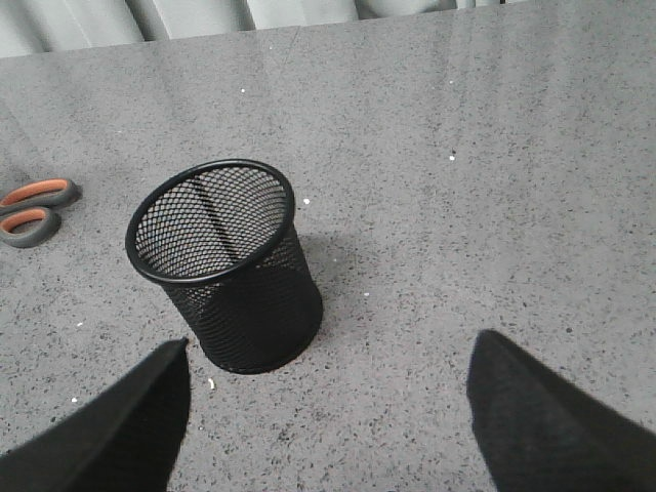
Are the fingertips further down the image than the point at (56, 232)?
yes
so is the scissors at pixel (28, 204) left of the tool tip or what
yes
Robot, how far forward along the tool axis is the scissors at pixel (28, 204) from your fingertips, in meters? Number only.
0.333
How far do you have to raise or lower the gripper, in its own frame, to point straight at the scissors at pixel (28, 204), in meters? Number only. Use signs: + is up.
-0.060
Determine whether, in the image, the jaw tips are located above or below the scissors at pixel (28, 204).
below
